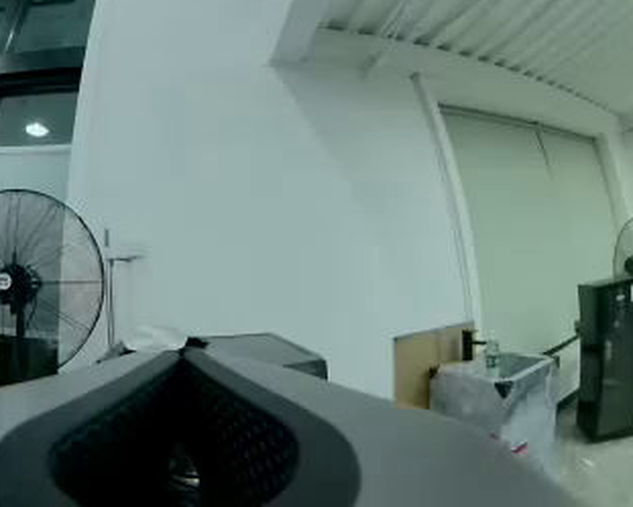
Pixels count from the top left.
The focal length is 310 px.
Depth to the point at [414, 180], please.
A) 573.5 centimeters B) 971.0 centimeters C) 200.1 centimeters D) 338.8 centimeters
C)
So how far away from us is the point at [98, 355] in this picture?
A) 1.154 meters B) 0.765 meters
A)
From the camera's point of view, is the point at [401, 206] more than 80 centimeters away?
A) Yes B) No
A)
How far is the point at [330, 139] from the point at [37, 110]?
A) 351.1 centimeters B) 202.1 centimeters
B)
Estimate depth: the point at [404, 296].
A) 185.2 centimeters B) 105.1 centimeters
A)
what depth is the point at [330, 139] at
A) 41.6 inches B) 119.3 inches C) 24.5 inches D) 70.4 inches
D)
